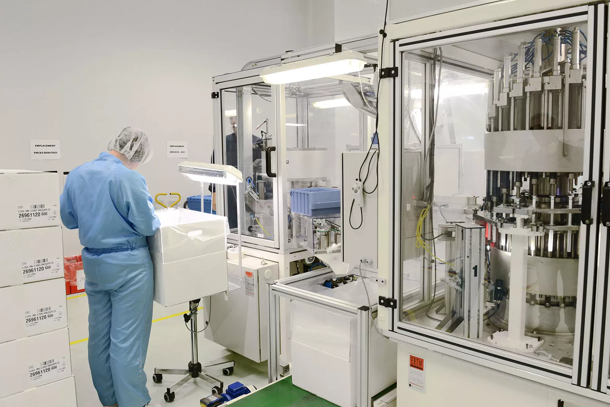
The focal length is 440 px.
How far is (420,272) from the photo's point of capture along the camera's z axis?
5.98 ft

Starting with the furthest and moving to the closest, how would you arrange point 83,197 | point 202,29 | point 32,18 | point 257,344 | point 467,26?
point 202,29 → point 32,18 → point 257,344 → point 83,197 → point 467,26

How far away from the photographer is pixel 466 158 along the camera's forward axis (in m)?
1.81

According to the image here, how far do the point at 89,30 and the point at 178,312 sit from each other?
103 inches

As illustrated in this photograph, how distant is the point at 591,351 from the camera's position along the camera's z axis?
4.02 feet

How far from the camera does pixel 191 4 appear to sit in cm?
454

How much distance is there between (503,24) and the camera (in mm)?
1317

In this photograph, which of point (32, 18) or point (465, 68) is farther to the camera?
point (32, 18)

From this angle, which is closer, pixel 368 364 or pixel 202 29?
pixel 368 364

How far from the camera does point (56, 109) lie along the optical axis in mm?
3781

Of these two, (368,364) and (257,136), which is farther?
(257,136)

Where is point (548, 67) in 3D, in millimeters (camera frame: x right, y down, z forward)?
(825, -462, 1465)

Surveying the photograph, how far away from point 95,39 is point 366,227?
3290 millimetres

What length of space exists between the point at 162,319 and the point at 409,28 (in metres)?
3.38

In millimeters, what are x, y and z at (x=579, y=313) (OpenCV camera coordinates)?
(790, 317, 1245)

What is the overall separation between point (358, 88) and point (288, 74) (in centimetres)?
44

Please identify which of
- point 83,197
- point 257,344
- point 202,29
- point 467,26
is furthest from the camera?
point 202,29

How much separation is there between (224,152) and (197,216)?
2.36 feet

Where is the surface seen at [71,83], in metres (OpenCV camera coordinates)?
(-1.99, -1.02, 3.84)

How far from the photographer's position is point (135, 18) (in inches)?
164

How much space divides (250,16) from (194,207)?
238 cm

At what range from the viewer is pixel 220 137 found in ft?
10.9

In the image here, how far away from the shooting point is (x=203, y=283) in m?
2.54
